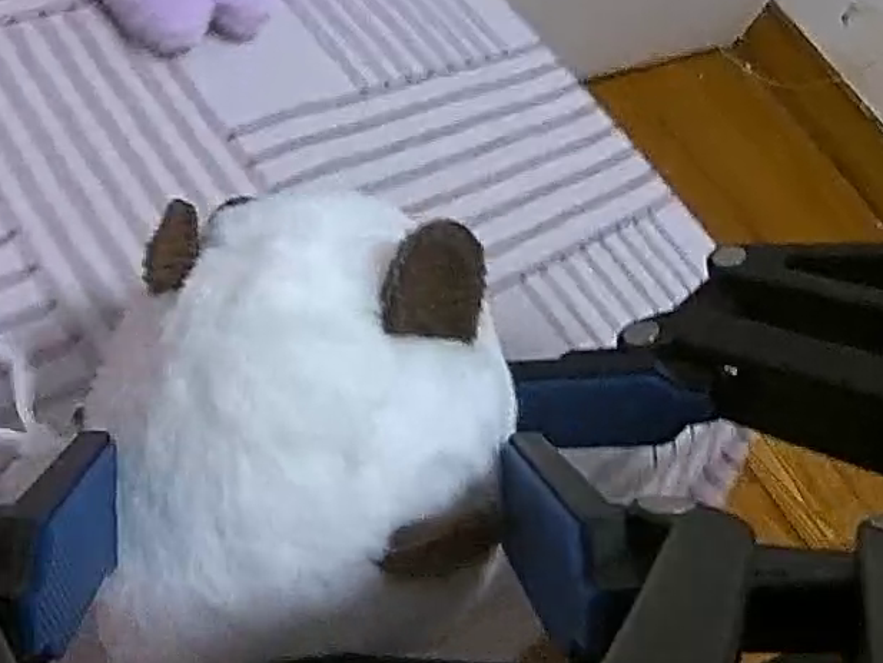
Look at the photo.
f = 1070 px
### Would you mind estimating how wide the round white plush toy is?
About 5.5 centimeters across.

